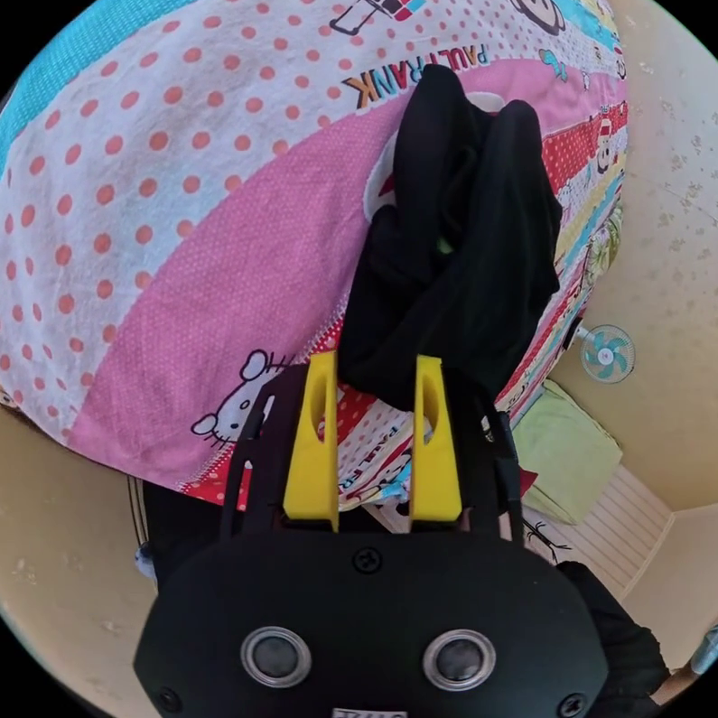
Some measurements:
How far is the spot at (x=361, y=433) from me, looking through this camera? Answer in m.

about 0.297 m

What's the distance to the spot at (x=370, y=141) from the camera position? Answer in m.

about 0.134 m

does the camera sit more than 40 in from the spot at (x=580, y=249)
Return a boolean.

false

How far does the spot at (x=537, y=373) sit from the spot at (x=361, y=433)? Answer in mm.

about 1270 mm

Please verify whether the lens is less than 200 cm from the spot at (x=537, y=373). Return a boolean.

true

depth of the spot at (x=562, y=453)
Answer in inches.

about 75.7 in

